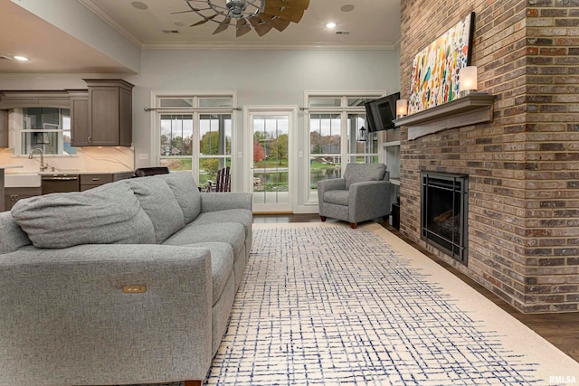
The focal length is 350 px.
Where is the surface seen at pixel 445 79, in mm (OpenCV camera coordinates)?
(1497, -1094, 3316)

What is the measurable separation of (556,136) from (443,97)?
122 cm

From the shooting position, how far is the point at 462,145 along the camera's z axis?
10.2ft

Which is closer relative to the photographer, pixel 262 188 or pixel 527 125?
pixel 527 125

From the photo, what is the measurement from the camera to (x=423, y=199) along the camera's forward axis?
4020 millimetres

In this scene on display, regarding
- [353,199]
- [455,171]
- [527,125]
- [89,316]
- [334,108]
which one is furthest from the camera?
[334,108]

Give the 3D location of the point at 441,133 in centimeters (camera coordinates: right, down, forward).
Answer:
(154, -60, 350)

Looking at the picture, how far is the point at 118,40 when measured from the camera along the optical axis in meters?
5.59

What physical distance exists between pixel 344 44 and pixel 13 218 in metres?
6.12

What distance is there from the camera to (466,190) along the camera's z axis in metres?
3.04

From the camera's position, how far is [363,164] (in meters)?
5.88

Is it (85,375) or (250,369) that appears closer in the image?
(85,375)

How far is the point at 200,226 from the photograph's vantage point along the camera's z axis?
107 inches

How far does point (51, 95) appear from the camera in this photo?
6.38 metres

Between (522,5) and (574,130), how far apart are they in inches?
35.3

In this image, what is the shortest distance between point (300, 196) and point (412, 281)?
3939mm

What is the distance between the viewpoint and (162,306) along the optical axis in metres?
1.39

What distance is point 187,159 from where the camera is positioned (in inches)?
262

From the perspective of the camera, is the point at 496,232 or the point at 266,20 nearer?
the point at 496,232

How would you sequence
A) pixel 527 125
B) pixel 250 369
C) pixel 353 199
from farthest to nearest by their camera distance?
1. pixel 353 199
2. pixel 527 125
3. pixel 250 369

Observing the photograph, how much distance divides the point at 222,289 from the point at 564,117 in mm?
2422

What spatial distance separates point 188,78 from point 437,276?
18.0ft

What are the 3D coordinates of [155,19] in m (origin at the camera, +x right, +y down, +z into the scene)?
(-2.07, -2.68, 5.33)
